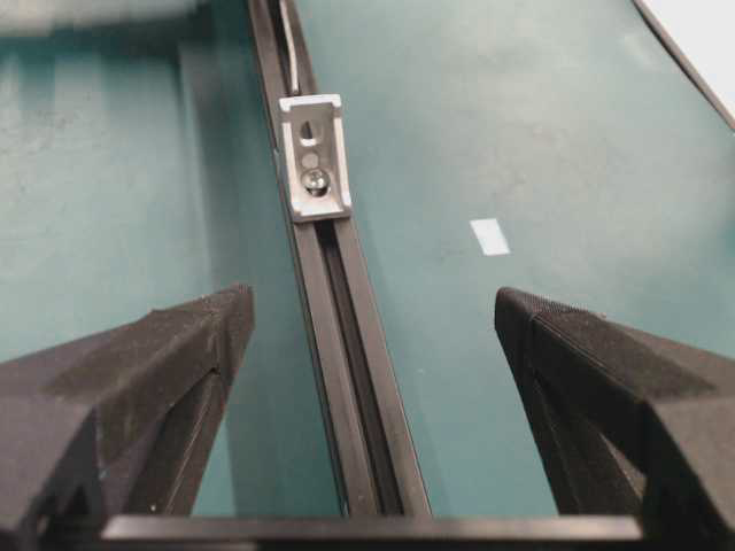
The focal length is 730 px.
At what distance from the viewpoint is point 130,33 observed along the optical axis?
33.9 centimetres

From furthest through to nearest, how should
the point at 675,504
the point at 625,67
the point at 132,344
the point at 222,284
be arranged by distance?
the point at 625,67
the point at 222,284
the point at 132,344
the point at 675,504

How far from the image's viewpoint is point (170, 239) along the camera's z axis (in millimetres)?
266

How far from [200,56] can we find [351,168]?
95mm

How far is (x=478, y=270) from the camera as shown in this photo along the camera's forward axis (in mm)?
269

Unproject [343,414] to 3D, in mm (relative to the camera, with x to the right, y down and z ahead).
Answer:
(-3, 37, 188)

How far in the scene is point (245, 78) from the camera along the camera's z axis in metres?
0.325

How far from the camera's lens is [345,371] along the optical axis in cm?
19.7

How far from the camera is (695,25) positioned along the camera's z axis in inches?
14.97

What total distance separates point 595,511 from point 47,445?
8.5cm

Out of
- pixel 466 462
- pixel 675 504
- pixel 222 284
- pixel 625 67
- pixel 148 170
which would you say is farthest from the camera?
pixel 625 67

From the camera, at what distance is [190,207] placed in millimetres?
276

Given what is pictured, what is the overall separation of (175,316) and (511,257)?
0.549 feet

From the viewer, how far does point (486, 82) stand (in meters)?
0.340

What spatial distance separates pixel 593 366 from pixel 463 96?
0.243 meters

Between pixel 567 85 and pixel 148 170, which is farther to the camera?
pixel 567 85

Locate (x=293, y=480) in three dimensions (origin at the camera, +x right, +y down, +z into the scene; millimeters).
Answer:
(-18, 61, 213)

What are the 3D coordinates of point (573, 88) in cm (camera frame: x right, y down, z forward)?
(10.2, -8.5, 34.1)

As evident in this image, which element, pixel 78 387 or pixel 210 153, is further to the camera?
pixel 210 153

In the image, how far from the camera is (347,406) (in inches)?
7.47

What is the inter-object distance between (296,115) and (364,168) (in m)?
0.078
